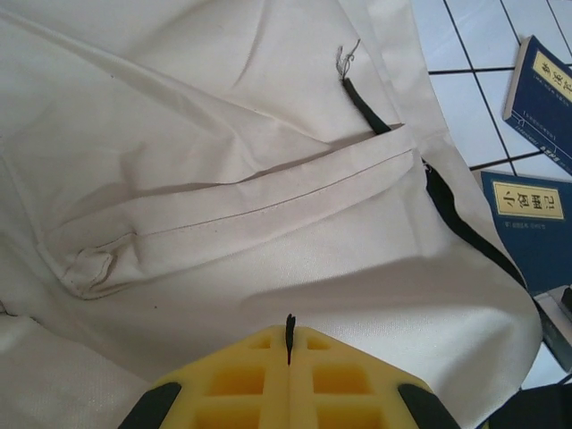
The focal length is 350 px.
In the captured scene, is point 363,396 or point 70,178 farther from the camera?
point 70,178

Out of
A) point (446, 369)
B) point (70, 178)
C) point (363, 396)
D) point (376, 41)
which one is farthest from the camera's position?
point (376, 41)

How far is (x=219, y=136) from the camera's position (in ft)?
0.674

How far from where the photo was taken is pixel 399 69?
0.321 meters

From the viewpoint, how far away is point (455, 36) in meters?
0.366

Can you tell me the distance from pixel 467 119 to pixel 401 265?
18.4 centimetres

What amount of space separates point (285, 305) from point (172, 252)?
0.238 ft

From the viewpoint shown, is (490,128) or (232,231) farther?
(490,128)

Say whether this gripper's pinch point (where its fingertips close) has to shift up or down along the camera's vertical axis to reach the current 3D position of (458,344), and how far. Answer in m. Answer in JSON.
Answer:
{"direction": "down", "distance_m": 0.047}

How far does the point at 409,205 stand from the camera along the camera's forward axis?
0.274m

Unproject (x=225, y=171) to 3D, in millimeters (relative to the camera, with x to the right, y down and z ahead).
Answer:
(-34, -26, 203)

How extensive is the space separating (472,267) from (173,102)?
0.237 m

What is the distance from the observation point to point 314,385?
69 mm

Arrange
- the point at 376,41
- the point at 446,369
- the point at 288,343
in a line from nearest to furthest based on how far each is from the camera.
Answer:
the point at 288,343, the point at 446,369, the point at 376,41

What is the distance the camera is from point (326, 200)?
0.766 ft

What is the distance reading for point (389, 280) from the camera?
0.239 m

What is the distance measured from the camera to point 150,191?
0.187m

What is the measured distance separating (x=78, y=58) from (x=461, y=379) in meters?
0.285

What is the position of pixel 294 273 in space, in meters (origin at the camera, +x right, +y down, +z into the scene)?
(0.006, 0.035, 0.218)

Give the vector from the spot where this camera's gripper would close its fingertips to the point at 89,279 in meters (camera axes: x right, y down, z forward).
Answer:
(-0.093, -0.005, 0.071)

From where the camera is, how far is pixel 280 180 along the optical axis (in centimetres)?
22.0

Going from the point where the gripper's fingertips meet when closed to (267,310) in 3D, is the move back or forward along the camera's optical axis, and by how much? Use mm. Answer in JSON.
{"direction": "forward", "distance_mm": 109}

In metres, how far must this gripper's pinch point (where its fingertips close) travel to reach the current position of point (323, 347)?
0.016

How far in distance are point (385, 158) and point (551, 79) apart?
0.956 ft

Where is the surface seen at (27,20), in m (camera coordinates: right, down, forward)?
(-0.129, -0.098, 0.176)

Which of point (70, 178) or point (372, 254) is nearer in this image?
point (70, 178)

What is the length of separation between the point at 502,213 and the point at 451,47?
17.8 centimetres
